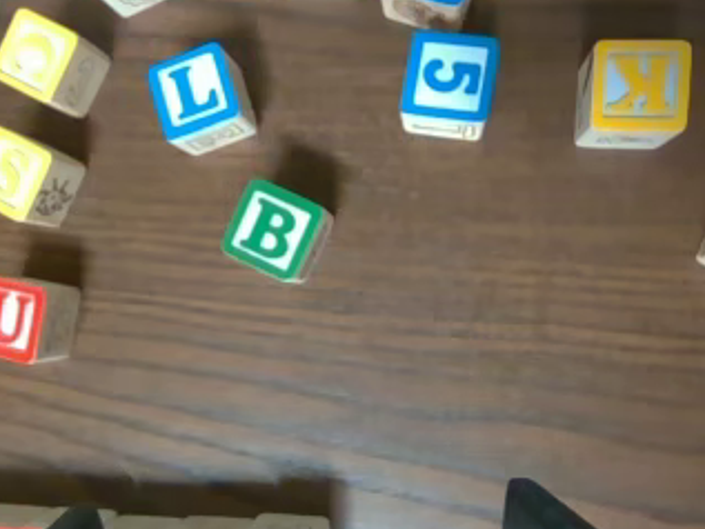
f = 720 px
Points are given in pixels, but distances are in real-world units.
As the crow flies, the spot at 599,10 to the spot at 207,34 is 153 mm.
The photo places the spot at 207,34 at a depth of 300 mm.
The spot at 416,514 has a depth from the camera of 282 mm.
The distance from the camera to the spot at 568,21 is 284 mm.
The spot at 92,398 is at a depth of 299 mm.
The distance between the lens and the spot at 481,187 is 285 mm.
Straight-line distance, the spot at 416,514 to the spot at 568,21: 198 mm.
